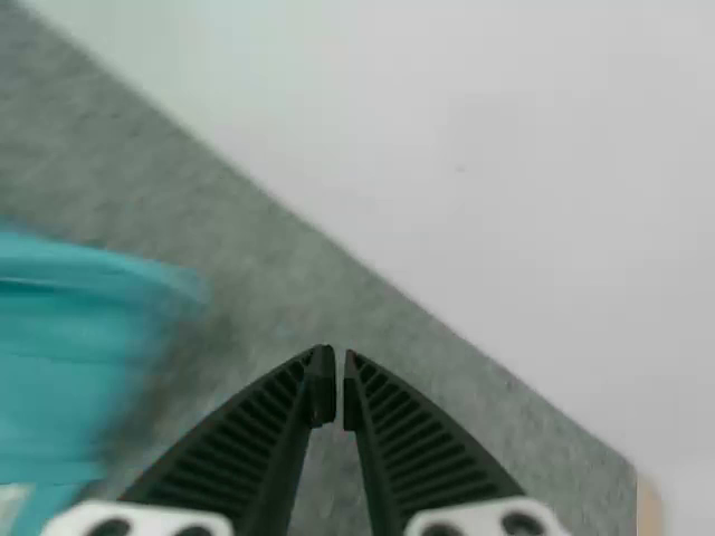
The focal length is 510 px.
point (324, 327) camera depth = 0.381 metres.
point (324, 327) distance from point (105, 249) = 0.158 metres.
depth to point (105, 249) = 0.316 metres.
nearer the camera, point (476, 371) or point (40, 373) = Point (40, 373).
distance to point (641, 443) minus distance to point (542, 232) = 0.131 metres.
depth at point (240, 470) = 0.087 metres.
